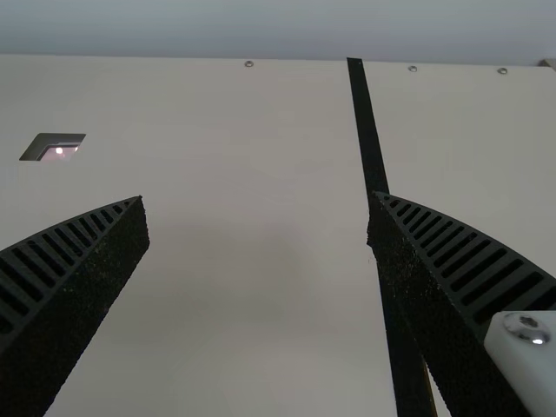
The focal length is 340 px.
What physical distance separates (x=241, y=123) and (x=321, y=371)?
0.308 meters

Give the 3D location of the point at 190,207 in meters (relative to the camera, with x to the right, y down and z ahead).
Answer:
(-0.092, -0.001, 0.357)

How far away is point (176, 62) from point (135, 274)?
14.74 inches

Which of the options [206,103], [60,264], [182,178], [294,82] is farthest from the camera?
[294,82]

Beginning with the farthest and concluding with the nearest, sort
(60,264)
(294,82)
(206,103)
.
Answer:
(294,82) > (206,103) > (60,264)

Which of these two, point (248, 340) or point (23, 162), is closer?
point (248, 340)

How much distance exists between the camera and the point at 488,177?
0.386 meters

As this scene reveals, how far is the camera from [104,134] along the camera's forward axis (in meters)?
0.430

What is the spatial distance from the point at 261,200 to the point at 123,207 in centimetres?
25.5

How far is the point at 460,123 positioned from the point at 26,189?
0.530 metres

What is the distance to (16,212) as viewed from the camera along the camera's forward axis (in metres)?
0.351

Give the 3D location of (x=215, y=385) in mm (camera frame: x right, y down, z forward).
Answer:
(-46, 131, 251)

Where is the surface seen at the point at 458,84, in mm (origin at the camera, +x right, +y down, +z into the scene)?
(268, -184, 504)

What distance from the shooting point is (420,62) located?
1.945 ft

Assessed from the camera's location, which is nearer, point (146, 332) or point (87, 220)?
point (87, 220)

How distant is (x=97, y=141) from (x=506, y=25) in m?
0.643

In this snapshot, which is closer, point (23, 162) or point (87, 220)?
point (87, 220)

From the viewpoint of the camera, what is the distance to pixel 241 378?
253 millimetres

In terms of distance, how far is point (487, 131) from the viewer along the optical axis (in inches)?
17.24

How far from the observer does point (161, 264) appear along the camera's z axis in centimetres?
31.4

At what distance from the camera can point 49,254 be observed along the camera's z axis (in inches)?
3.34

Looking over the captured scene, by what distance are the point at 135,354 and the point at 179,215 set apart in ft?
0.453

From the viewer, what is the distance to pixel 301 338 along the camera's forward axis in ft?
0.893
